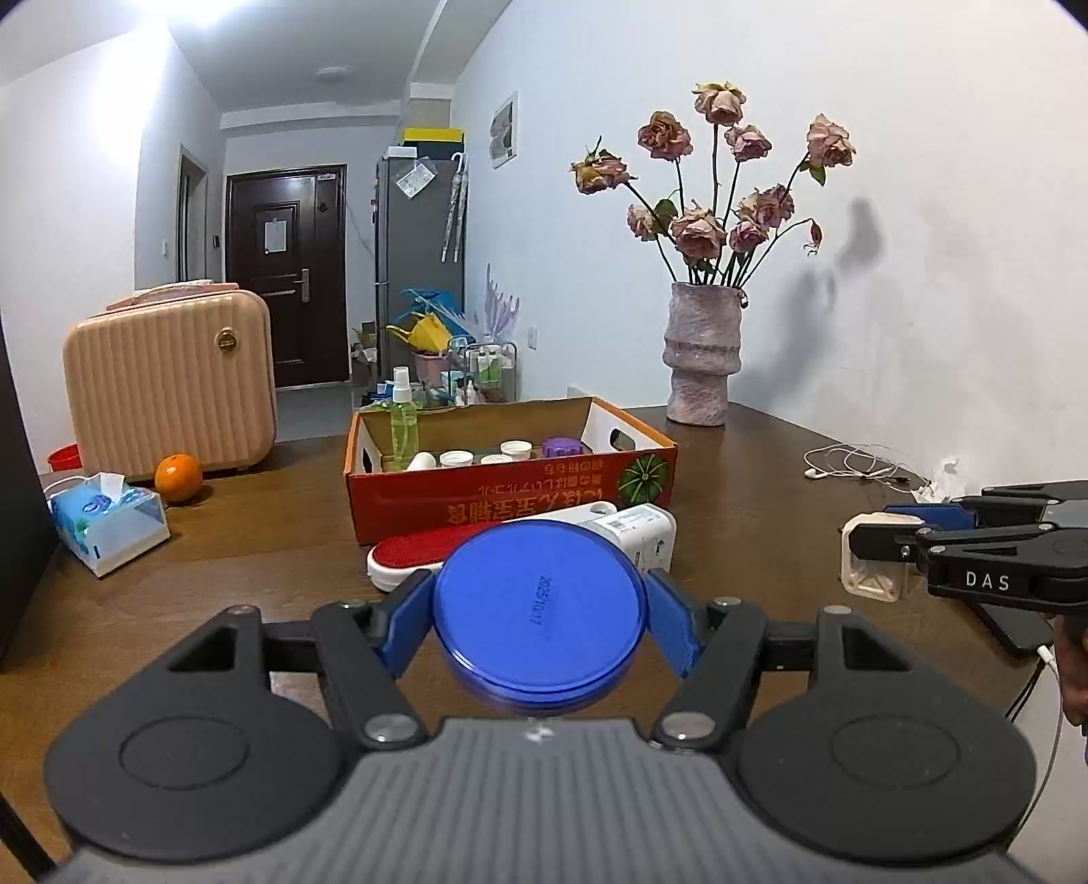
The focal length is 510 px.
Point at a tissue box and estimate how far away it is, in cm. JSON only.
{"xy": [107, 532], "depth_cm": 34.7}
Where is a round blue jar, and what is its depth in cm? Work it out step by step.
Position in the image: (538, 606)
Edges: (434, 617), (645, 617)
Span in the image = 645 - 434 = 211 px
Actual span: about 5.7 cm
Distance from the camera = focal length * actual span / span in the image = 510 * 5.7 / 211 = 13.8 cm
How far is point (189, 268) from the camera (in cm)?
306.6
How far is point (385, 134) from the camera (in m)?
4.023
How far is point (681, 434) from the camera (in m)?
0.803
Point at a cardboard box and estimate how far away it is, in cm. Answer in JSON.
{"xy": [629, 468], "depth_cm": 50.1}
